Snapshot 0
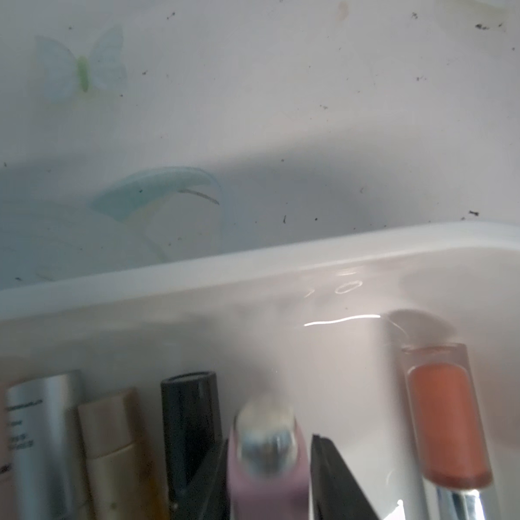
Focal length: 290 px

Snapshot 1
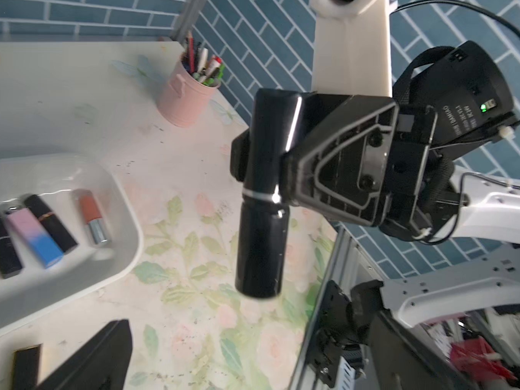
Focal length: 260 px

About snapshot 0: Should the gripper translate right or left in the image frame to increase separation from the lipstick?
Left.
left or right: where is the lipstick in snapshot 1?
Left.
